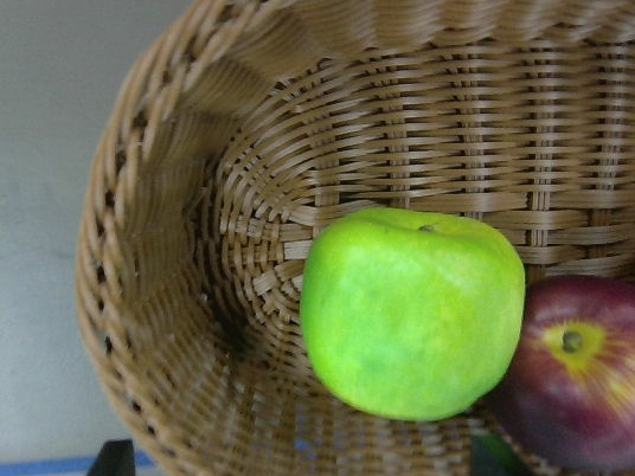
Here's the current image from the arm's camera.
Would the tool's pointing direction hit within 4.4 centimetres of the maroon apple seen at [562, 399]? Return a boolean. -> False
